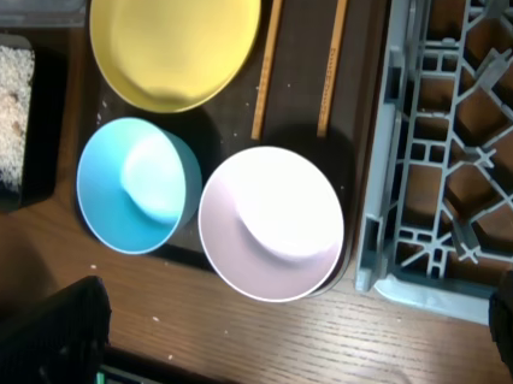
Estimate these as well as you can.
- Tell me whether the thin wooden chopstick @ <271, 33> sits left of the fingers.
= yes
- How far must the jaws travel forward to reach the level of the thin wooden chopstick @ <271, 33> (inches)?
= 11.2
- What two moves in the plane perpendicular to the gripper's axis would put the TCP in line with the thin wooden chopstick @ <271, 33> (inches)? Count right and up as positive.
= (-0.8, 1.4)
